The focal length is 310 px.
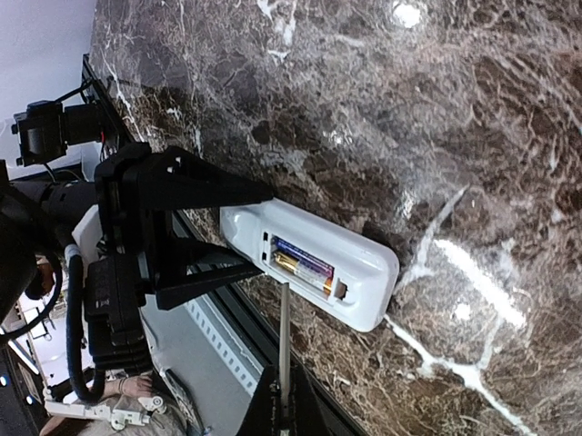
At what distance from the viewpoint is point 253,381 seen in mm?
290

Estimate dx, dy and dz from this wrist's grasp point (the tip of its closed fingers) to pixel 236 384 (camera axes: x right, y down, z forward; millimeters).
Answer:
(-53, 140, 230)

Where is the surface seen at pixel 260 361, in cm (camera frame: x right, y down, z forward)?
(-2.1, 13.5, 27.3)

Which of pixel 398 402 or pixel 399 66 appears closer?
pixel 399 66

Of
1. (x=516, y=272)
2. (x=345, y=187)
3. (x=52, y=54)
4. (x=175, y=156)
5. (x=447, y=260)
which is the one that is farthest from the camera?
(x=52, y=54)

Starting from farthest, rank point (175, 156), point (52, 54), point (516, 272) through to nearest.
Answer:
point (52, 54) > point (175, 156) > point (516, 272)

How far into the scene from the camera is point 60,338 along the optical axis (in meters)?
2.61

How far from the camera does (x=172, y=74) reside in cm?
25.3

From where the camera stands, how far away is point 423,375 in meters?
0.15

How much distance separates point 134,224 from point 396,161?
14.1 centimetres

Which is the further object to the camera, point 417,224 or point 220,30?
point 220,30

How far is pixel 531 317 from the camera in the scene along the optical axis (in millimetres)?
103

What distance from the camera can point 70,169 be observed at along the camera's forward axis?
0.64 m

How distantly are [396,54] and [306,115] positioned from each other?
2.41 inches

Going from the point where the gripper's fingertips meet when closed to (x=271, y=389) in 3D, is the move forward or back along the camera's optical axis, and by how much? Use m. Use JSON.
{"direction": "back", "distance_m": 0.018}

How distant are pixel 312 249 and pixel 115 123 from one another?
36.1 centimetres

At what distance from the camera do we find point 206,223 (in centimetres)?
27.1

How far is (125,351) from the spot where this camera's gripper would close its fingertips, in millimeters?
59

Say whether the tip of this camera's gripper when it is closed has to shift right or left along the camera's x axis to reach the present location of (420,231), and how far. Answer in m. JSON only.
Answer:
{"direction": "right", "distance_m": 0.064}

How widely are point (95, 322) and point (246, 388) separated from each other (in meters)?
0.26

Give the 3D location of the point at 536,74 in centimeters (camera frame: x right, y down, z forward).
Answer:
(9.5, -5.4, 8.1)

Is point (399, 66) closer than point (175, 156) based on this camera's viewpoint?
Yes

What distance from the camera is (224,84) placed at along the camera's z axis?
0.673ft

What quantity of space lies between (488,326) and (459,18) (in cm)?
13.7

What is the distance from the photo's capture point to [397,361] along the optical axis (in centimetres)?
16.3

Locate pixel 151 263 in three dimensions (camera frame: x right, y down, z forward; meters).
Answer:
(-0.079, 0.027, 0.175)

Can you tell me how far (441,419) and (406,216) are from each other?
13.1 cm
